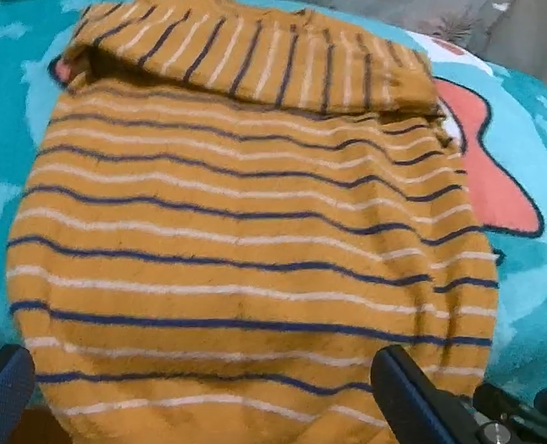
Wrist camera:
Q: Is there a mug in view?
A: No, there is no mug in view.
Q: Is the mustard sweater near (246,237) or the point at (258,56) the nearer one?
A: mustard sweater near (246,237)
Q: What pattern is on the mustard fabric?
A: It has alternating dark navy and pale stripes.
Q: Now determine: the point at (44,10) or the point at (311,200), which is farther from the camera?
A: point at (44,10)
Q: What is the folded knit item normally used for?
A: It looks like a garment, which is normally worn on the body.
